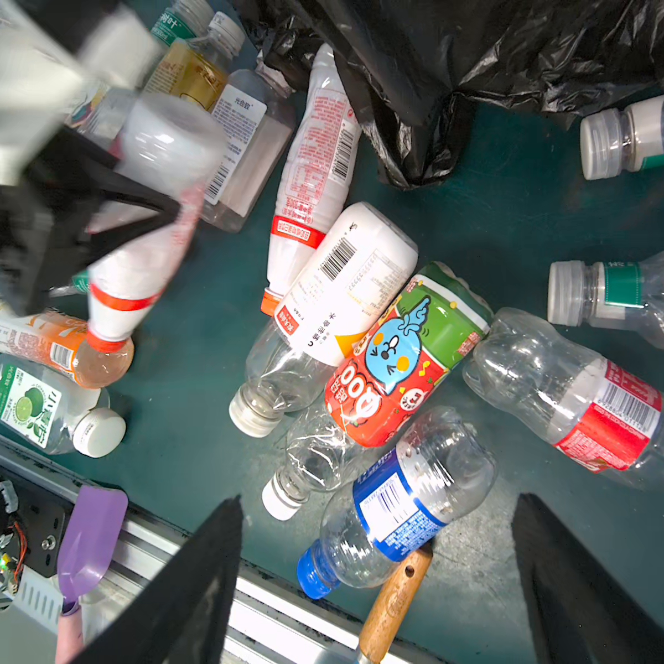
Would the red-and-green cartoon label at (x=432, y=326) be cut away before the middle if you cropped the photo bit by bit from its left side? No.
If the photo were a map with north at the top, would the red label at (x=610, y=436) be north of the red-and-green cartoon label at (x=432, y=326)? No.
Which side of the photo, top or bottom, should a crop start from so that the red label at (x=610, y=436) disappears before the red-and-green cartoon label at (x=432, y=326)? Bottom.
If I exchange the positions of the red-and-green cartoon label at (x=432, y=326) and the red label at (x=610, y=436), which way does the red label at (x=610, y=436) travel in this photo, left or right? Left.
To centre the white-labelled bottle at (x=591, y=409) in the next shot, should the wrist yaw left or right? Right.
